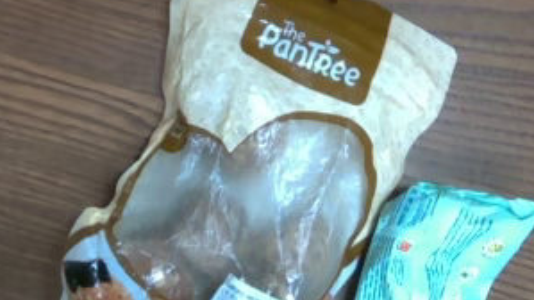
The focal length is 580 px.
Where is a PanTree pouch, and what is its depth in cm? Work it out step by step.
Pixel: (208, 263)
Edges: (153, 139), (363, 237)
Apparent size = √((363 - 153)² + (237 - 139)²) = 232 px
Physical size ≈ 11.8 cm
Depth = focal length · physical size / apparent size = 580 · 11.8 / 232 = 29.5 cm
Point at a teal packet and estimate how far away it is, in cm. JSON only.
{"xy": [449, 236], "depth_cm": 28.8}
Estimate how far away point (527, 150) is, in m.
0.326
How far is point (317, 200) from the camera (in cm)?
28.9
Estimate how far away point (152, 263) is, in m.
0.277
